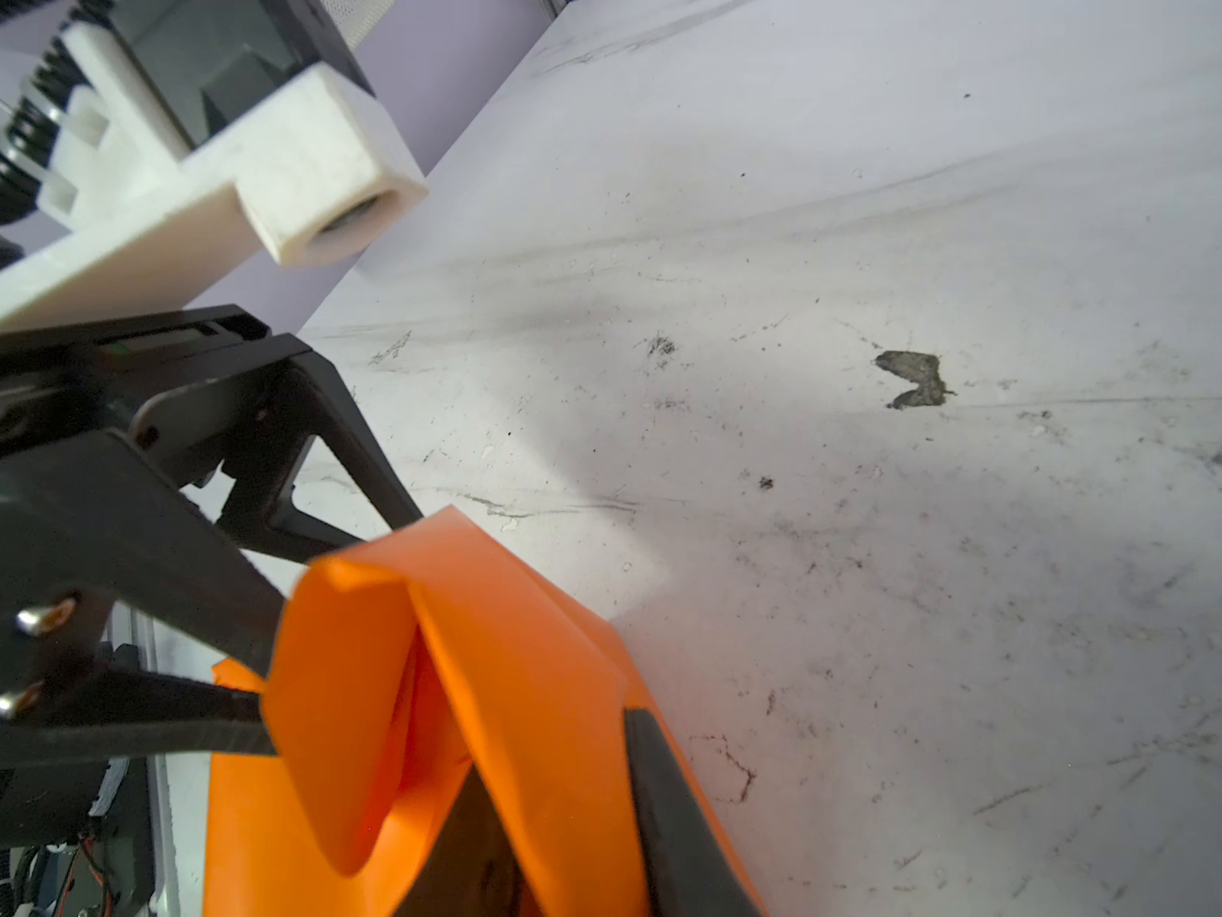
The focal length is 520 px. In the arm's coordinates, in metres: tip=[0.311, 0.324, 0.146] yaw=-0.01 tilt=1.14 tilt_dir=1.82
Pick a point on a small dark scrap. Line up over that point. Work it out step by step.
Small dark scrap: at (914, 378)
Spot straight below the gripper: (561, 737)
Gap right in the image ≈ 0.104 m
Gap up in the image ≈ 0.131 m
Image right, in the arm's axes = (cos(yaw), sin(yaw)) = (cos(-0.01), sin(-0.01)) = (1.000, -0.010)
Image up, in the arm's axes = (-sin(yaw), cos(yaw)) = (0.010, 1.000)
Move = gap right × image right + gap up × image up = 0.104 × (1.000, -0.010) + 0.131 × (0.010, 1.000) = (0.105, 0.130) m
Goal = tip + move = (0.311, 0.324) + (0.105, 0.130) = (0.416, 0.454) m
Distance to move = √(0.105² + 0.130²) = 0.167 m
Lined up before the move (within 0.02 m)? 0.167 ≥ 0.02, so no
